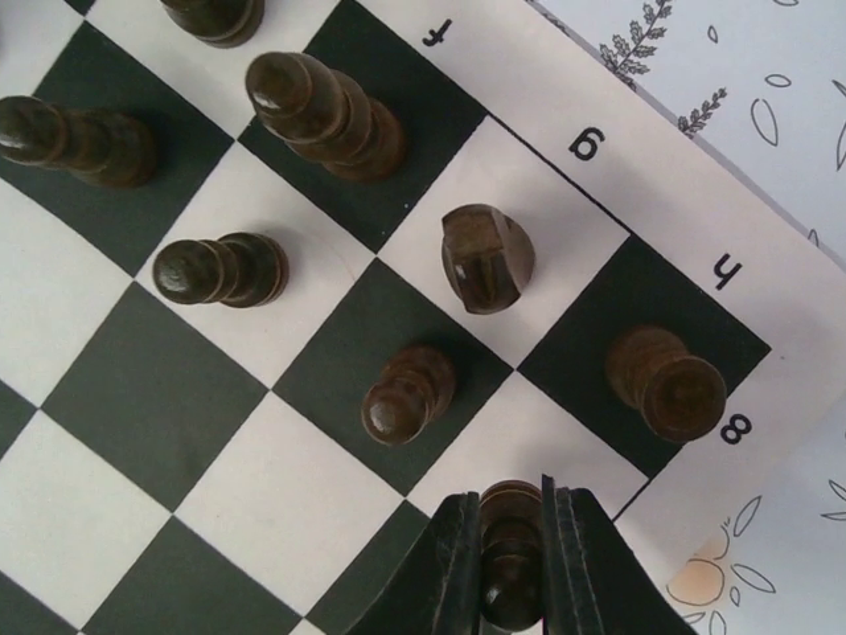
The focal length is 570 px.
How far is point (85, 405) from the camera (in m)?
0.123
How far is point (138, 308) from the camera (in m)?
0.120
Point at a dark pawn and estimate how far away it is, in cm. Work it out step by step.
Position in the image: (95, 144)
Endpoints: (65, 170), (75, 110)
Size in the image = sqrt((75 - 65)^2 + (170 - 110)^2) = 61 px
Actual size: about 1.1 cm
Distance = focal length * actual size / size in the image = 570 * 1.1 / 61 = 10.3 cm
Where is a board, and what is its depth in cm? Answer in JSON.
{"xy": [181, 499], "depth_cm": 12.5}
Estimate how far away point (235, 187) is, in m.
0.117
